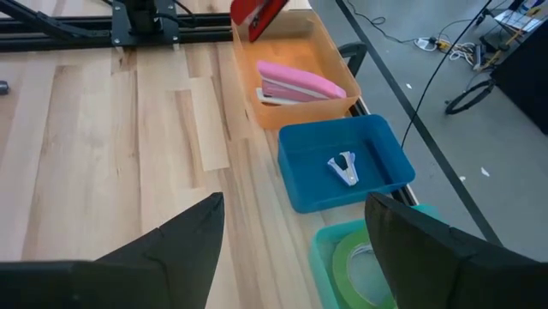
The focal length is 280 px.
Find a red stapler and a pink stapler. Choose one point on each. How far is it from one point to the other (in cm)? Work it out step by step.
Red stapler: pixel (255, 12), depth ≈ 45.1 cm
Pink stapler: pixel (294, 86), depth ≈ 47.9 cm
Gap in the image plane ≈ 13.1 cm
Depth gap = 47.9 - 45.1 = 2.8 cm
Total distance = √(gap in the image plane² + depth gap²) = √(13.1² + 2.8²) = 13.4 cm
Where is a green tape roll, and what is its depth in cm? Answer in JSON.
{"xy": [354, 245], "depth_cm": 38.2}
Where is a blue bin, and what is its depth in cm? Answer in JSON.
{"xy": [312, 142], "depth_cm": 46.7}
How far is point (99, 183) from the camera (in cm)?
40.2
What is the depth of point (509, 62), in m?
1.91
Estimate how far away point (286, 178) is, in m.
0.42
